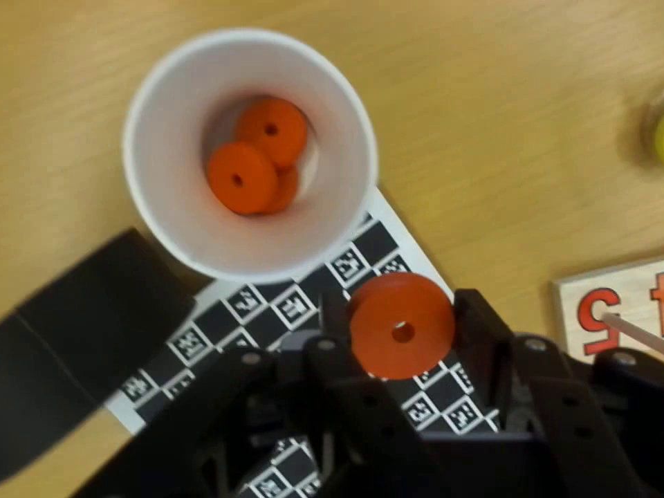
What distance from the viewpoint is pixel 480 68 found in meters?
0.284

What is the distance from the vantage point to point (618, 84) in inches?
11.51

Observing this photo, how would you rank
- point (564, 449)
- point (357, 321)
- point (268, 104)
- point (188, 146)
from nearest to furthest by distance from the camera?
point (564, 449) < point (357, 321) < point (188, 146) < point (268, 104)

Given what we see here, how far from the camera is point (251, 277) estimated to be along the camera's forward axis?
18.6cm

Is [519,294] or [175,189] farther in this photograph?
[519,294]

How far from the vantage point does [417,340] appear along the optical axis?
0.154 m

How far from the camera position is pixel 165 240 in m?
0.183

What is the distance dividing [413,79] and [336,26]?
0.166ft

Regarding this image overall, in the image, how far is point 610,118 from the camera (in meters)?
0.296

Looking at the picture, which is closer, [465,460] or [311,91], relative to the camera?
[465,460]

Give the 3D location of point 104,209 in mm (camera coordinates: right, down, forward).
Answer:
(-131, -22, 285)

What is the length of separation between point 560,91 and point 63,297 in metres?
0.273

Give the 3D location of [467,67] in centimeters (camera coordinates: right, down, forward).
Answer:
(7.4, -10.0, 28.4)

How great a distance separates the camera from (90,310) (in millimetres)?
193

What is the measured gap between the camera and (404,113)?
286mm

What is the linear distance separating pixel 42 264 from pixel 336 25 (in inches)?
8.46

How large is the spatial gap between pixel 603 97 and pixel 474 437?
0.261 metres
